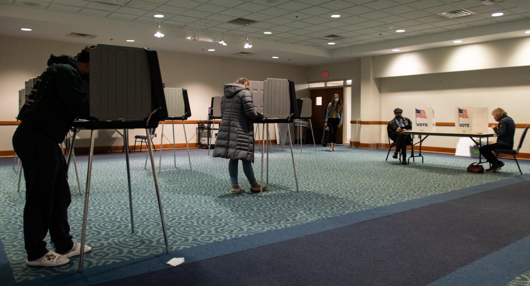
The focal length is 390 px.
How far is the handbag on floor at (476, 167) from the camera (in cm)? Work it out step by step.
Endpoints: (466, 168), (484, 169)
Physical size ≈ 33.9 cm
Size in the image = sqrt((484 - 466)^2 + (169 - 168)^2) = 18 px
Depth = focal length * physical size / size in the image = 390 * 33.9 / 18 = 734.5 cm
